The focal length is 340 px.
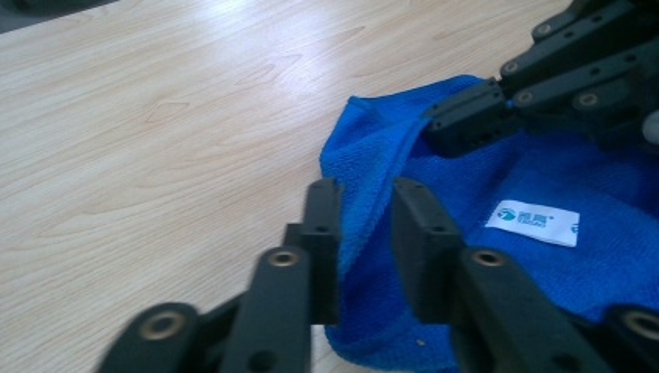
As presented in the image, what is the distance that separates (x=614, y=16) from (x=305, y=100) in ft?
0.57

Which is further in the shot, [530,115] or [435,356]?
[530,115]

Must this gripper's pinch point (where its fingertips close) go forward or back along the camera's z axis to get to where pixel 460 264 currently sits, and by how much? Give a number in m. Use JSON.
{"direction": "back", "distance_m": 0.045}

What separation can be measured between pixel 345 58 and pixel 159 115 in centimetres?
15.0

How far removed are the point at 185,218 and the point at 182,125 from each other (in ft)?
0.25

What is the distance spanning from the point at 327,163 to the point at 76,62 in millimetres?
239

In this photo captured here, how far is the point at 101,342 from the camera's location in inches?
5.88

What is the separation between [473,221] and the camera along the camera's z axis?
0.576 feet

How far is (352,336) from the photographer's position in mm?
123

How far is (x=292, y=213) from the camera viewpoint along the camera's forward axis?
0.19 metres

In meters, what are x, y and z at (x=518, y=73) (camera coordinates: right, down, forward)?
(0.085, -0.051, 0.151)

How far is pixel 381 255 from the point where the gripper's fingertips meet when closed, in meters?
0.06

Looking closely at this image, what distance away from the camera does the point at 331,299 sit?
0.242ft

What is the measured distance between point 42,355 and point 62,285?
0.03 metres

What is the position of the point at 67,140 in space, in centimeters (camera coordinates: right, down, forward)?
(-17.4, -3.0, 22.1)

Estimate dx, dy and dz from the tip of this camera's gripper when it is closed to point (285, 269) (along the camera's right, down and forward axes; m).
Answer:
(-0.018, 0.009, -0.048)

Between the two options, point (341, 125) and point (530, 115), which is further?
point (341, 125)

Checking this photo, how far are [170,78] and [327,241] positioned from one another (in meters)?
0.24

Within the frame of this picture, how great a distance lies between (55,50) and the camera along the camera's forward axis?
0.28 metres

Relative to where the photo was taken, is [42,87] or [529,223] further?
[42,87]

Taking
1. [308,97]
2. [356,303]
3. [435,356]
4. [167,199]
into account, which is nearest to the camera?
[435,356]

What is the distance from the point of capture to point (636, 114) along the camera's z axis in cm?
11.9

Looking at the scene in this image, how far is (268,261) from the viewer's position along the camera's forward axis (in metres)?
0.07

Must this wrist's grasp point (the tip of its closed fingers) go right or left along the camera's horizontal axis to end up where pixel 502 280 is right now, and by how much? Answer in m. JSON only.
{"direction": "right", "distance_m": 0.023}

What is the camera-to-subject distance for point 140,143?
0.722 ft

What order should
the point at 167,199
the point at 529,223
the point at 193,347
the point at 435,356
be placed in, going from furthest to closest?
the point at 167,199 > the point at 529,223 > the point at 435,356 > the point at 193,347

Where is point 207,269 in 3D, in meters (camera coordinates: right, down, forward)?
(-0.062, 0.042, 0.170)
